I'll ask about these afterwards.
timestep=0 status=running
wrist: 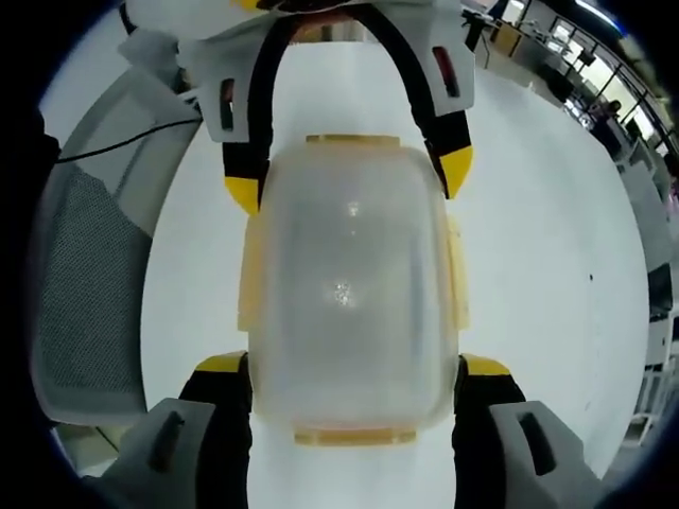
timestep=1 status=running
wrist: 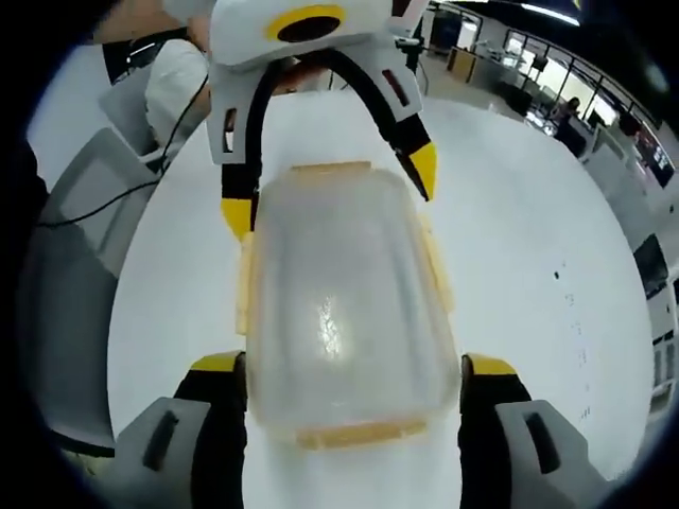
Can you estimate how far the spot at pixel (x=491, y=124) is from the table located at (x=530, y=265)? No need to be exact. 42 centimetres
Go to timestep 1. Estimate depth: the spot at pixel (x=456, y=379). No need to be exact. 15 centimetres
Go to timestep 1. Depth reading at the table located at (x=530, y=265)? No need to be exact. 21 centimetres
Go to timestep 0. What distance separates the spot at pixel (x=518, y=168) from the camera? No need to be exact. 22 centimetres
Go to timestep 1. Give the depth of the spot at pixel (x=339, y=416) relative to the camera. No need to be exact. 13 centimetres
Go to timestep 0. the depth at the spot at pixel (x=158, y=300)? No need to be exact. 17 centimetres
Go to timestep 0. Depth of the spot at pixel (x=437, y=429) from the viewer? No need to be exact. 14 centimetres
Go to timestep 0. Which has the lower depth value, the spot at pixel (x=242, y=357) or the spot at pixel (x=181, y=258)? the spot at pixel (x=242, y=357)
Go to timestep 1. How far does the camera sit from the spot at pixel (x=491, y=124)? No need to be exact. 41 centimetres
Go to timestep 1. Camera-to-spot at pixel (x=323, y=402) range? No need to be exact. 13 centimetres
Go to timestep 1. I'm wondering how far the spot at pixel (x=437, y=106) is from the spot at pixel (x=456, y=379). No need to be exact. 54 centimetres
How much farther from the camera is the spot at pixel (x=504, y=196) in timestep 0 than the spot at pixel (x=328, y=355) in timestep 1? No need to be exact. 6 centimetres
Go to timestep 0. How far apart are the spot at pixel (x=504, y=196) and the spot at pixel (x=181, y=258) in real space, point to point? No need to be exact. 36 centimetres
